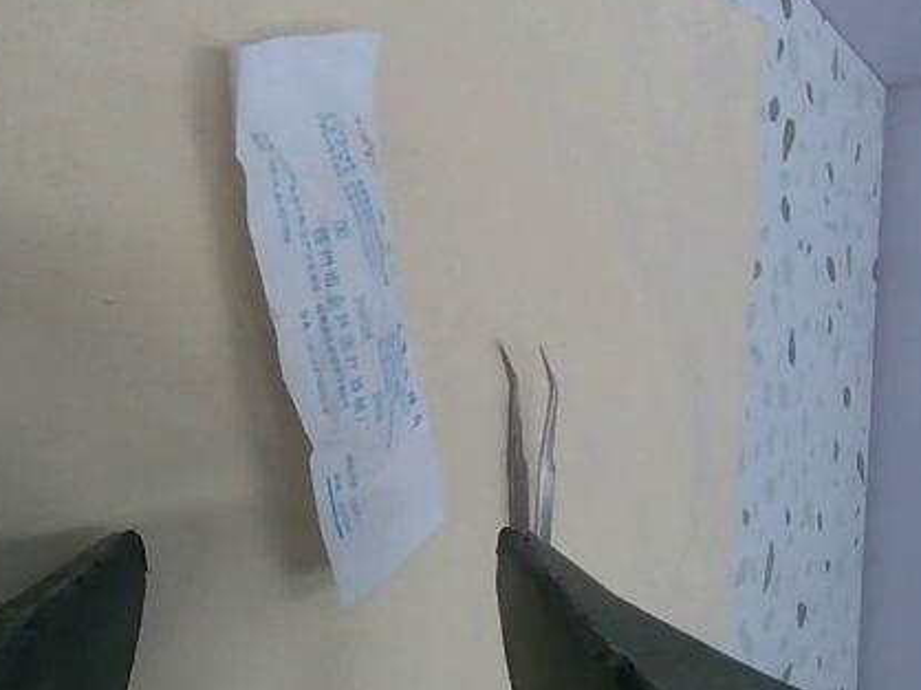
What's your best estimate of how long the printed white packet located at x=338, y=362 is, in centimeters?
~11.6 cm
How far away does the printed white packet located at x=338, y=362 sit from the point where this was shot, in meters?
~0.177 m
